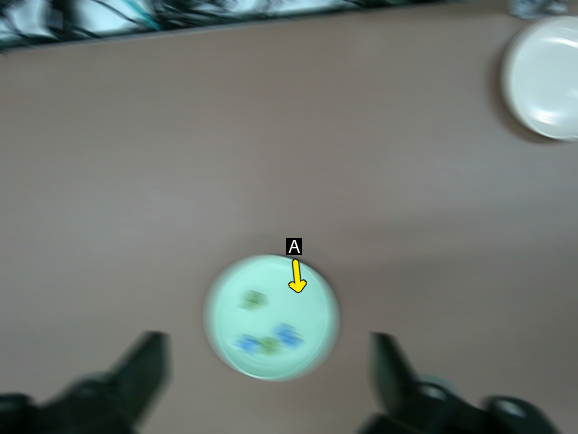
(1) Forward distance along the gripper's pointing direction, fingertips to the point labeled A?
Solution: about 16.3 in
